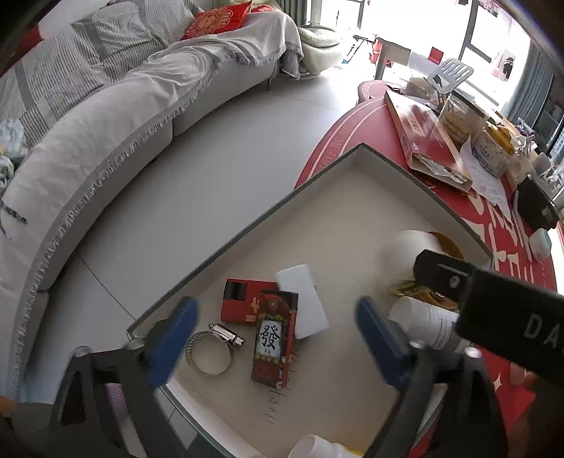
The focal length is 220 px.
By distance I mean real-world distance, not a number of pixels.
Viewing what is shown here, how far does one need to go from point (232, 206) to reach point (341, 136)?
1.812 feet

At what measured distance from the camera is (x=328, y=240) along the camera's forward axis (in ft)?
0.620

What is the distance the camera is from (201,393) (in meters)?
0.124

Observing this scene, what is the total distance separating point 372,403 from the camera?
0.391 ft

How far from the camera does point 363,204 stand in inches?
8.34

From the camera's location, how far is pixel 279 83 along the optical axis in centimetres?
137.2

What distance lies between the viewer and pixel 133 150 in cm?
53.8

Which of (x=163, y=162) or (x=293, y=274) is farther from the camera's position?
(x=163, y=162)

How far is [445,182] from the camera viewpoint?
0.247 m

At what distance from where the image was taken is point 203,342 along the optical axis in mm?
144

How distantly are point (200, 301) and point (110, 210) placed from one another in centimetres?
90.6

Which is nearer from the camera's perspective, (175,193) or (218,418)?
(218,418)

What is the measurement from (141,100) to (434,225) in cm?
79.2

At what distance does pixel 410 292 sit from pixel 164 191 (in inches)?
35.26

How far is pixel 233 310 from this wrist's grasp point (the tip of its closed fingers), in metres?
0.038

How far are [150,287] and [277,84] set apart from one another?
1609mm

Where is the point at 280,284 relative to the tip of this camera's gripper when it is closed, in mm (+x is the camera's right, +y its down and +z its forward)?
(2, -4, 16)

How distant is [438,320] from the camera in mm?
113

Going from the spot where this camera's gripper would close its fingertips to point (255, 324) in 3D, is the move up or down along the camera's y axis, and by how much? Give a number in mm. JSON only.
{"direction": "down", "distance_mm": 25}

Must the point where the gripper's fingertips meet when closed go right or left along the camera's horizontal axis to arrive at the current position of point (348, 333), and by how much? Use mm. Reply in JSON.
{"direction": "right", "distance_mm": 55}

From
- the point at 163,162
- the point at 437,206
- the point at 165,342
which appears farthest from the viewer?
the point at 163,162

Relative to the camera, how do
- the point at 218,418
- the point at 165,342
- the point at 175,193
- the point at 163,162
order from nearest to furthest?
the point at 165,342
the point at 218,418
the point at 175,193
the point at 163,162

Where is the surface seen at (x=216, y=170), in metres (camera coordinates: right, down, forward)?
(-0.253, -0.294, 0.856)

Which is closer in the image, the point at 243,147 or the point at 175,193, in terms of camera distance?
the point at 175,193

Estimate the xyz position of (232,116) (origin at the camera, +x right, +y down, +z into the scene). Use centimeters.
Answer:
(-25.6, -71.0, 108.0)

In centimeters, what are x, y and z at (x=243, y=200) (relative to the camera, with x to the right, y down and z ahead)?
(-12.2, -14.7, 78.4)

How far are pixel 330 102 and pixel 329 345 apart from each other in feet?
5.040
